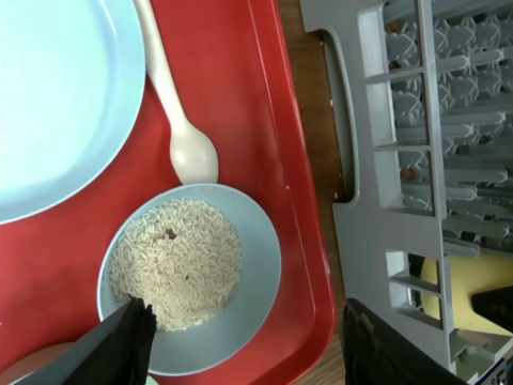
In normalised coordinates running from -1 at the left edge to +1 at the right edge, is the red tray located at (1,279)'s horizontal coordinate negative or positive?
negative
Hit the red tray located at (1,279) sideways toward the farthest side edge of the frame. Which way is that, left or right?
right
